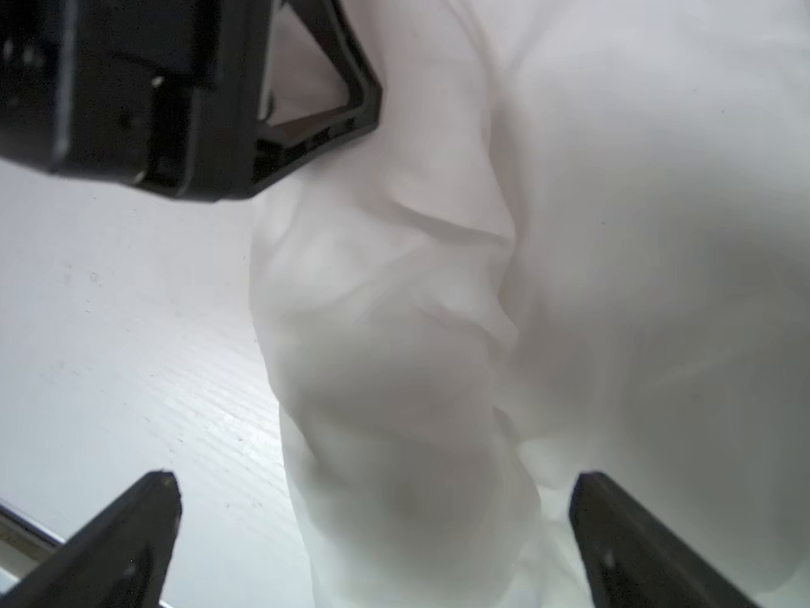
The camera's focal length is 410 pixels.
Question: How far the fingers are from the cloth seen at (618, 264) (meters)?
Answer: Approximately 0.159 m

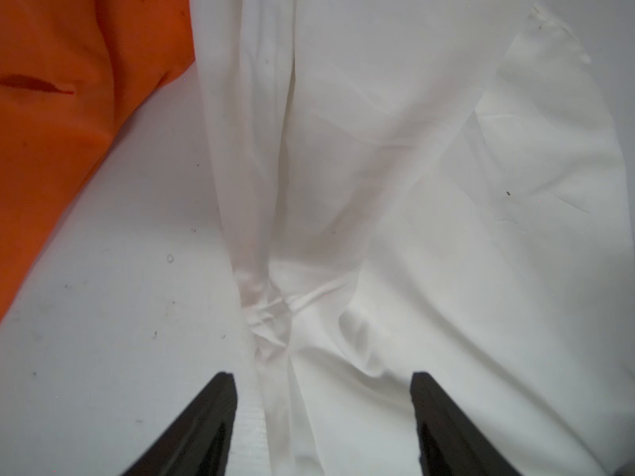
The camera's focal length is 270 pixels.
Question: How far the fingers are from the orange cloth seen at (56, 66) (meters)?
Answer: Approximately 0.194 m

